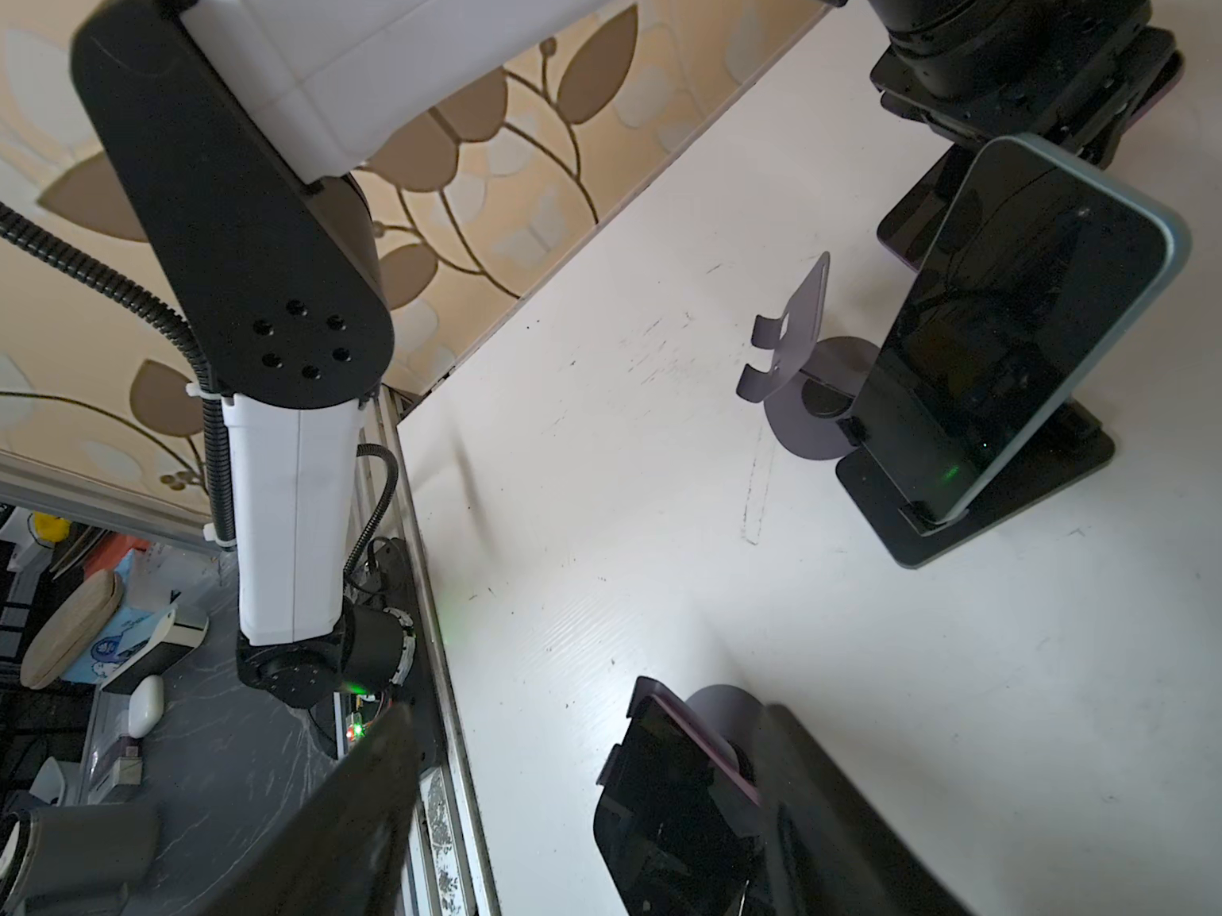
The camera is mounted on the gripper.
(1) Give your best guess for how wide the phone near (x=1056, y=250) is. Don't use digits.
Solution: Seven centimetres.
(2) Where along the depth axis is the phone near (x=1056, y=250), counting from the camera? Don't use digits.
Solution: Seventeen centimetres.
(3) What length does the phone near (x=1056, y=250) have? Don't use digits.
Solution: Fourteen centimetres.
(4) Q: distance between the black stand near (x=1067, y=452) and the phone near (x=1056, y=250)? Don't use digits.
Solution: Fifteen centimetres.
